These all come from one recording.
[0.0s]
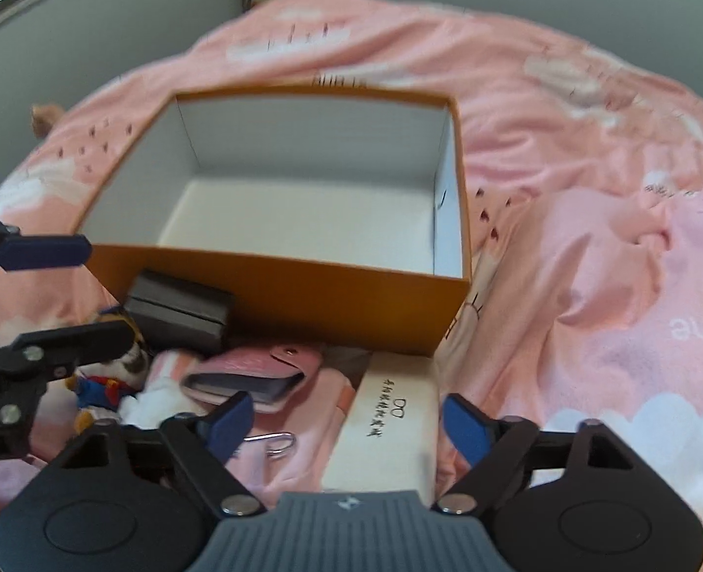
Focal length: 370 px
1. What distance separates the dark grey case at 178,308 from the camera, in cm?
21.0
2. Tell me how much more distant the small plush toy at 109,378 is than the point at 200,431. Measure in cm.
11.7
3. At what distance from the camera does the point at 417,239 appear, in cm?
33.1
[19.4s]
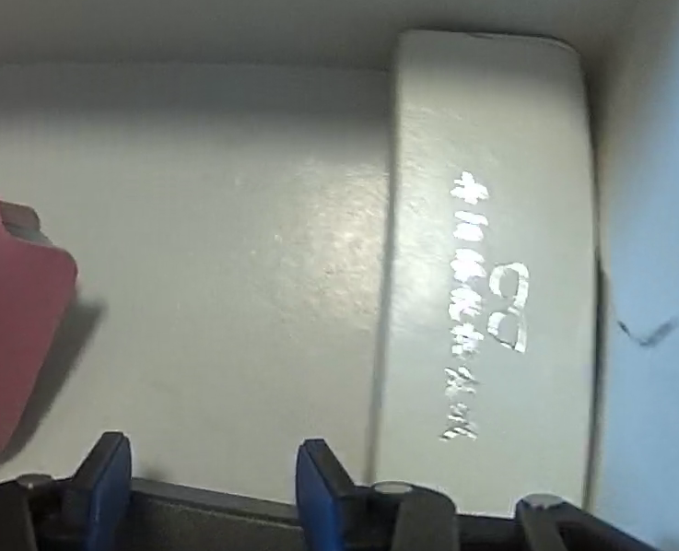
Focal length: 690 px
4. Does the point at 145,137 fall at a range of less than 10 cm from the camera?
nope
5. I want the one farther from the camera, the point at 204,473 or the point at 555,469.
point at 204,473
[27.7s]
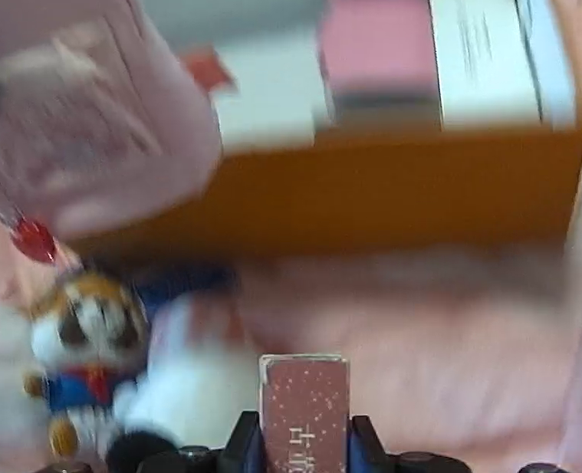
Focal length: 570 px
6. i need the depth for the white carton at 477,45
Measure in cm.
32.9
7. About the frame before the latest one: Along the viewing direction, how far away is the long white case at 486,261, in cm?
17.5
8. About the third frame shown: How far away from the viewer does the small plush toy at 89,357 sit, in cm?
28.0
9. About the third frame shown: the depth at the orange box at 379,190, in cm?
25.9
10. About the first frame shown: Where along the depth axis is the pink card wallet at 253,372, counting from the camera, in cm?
20.3
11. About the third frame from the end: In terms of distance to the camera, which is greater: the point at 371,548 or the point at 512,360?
point at 512,360
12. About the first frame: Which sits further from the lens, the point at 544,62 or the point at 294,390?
point at 544,62
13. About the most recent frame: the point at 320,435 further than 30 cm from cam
nope
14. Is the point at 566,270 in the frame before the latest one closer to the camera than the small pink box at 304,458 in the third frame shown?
nope
